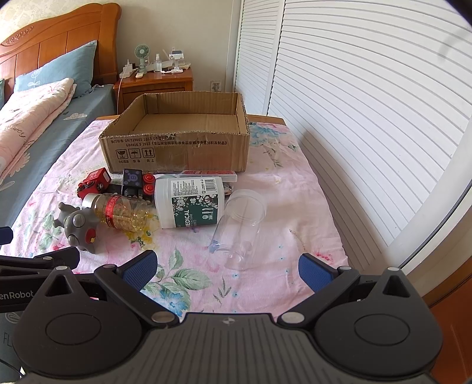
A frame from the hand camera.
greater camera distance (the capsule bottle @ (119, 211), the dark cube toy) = dark cube toy
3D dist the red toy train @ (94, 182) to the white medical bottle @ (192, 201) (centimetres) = 17.9
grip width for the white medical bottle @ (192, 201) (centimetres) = 8.4
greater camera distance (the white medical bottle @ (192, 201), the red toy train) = red toy train
